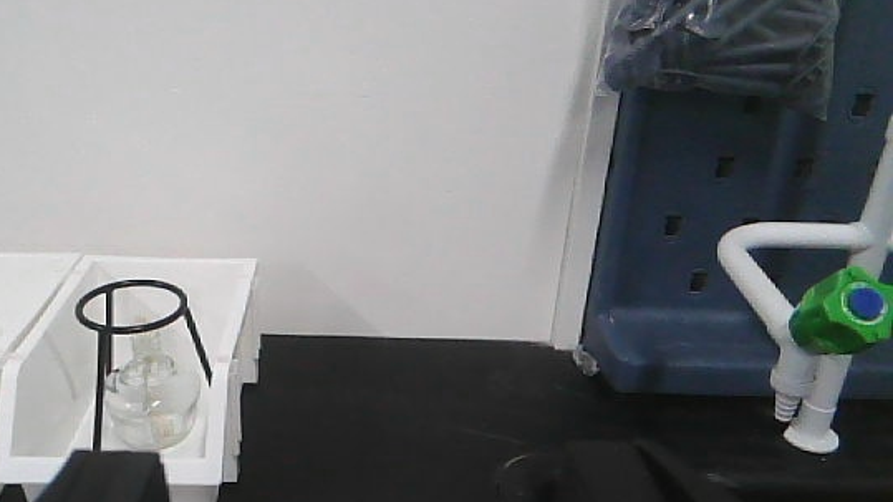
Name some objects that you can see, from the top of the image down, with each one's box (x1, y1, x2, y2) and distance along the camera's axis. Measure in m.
- white pipe: [784, 118, 893, 452], 0.675 m
- white pipe: [717, 222, 873, 346], 0.575 m
- green valve knob: [789, 267, 893, 355], 0.422 m
- black ring stand: [75, 278, 212, 451], 0.579 m
- glass vial: [104, 330, 200, 451], 0.624 m
- white pipe: [770, 340, 817, 422], 0.480 m

